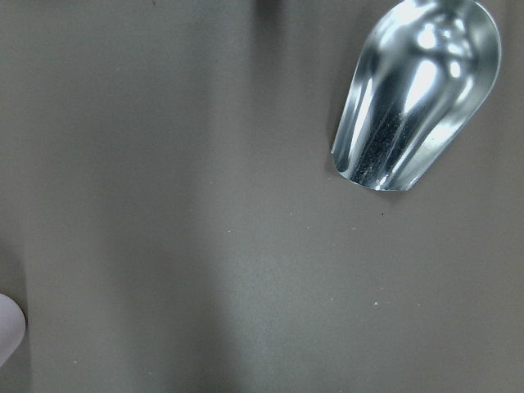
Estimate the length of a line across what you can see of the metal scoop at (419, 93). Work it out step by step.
True span ≈ 9.7 cm
Edge pixels: (355, 70), (474, 113)
Span in pixels = √((474 − 355)² + (113 − 70)²) = 127 px
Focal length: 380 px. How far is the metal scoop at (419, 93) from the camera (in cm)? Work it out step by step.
Distance from the camera = focal length × true span ÷ span in pixels = 380 × 9.7 ÷ 127 = 29.0 cm
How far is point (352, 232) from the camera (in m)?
0.320
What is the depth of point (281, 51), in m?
0.299
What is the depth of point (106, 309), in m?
0.324
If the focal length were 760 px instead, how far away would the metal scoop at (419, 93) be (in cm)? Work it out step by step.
Distance from the camera = focal length × true span ÷ span in pixels = 760 × 9.7 ÷ 127 = 58.0 cm
